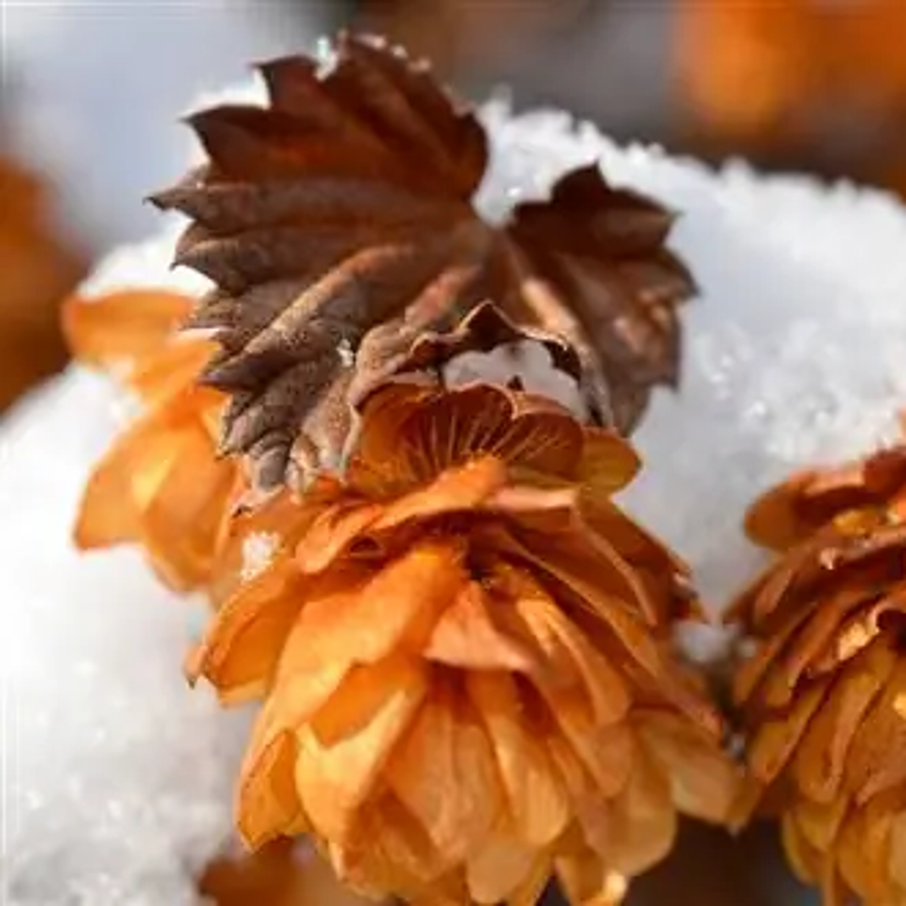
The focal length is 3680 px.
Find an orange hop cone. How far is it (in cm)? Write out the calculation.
Pixel: (160, 439)
Edge pixels: (132, 291), (182, 589)
Span in the image = √((182 − 132)² + (589 − 291)²) = 302 px
Real span ≈ 1.9 cm
Distance = focal length × real span / span in the image = 3680 × 1.9 / 302 = 23.2 cm
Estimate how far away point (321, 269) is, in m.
0.229
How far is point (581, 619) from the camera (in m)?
0.214
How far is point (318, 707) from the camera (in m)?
0.207
